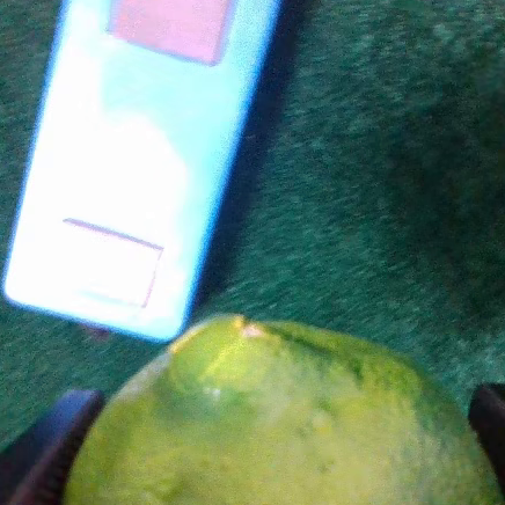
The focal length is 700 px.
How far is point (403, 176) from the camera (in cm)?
22.1
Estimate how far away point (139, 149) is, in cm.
19.7
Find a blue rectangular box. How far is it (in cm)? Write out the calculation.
Position in the image: (136, 156)
Edges: (38, 118), (231, 165)
Apparent size = √((231 - 38)² + (165 - 118)²) = 199 px
Physical size ≈ 5.5 cm
Distance from the camera = focal length × physical size / apparent size = 700 × 5.5 / 199 = 19.3 cm
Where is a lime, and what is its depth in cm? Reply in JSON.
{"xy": [282, 422], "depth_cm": 8.3}
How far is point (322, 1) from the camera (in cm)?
21.1
